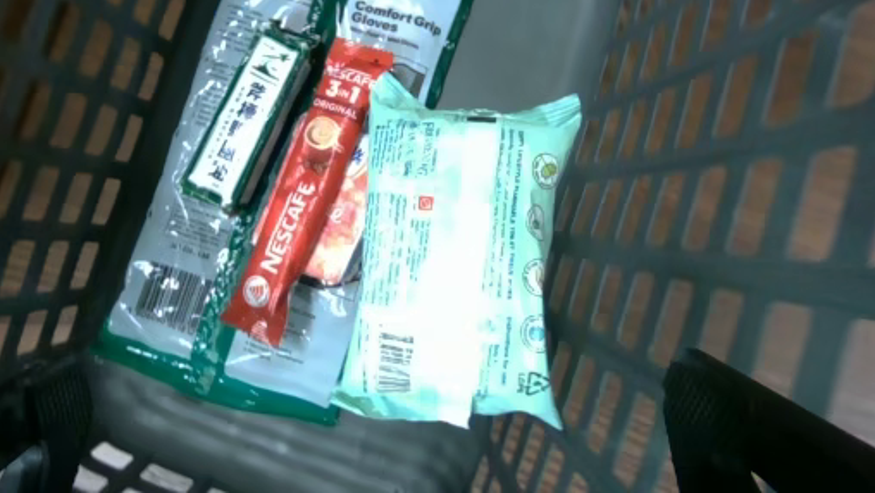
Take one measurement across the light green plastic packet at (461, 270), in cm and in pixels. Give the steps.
Physical span ≈ 11.0 cm
Edge pixels: (446, 421), (478, 111)
Apparent span = √((478 - 446)² + (421 - 111)²) = 312 px
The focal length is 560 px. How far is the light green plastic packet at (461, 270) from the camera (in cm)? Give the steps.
Distance from the camera = focal length · physical span / apparent span = 560 · 11.0 / 312 = 19.7 cm
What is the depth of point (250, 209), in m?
0.308
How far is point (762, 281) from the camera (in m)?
0.135
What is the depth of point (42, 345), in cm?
28.2
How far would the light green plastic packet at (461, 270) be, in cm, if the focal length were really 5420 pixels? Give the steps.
Distance from the camera = focal length · physical span / apparent span = 5420 · 11.0 / 312 = 191.1 cm
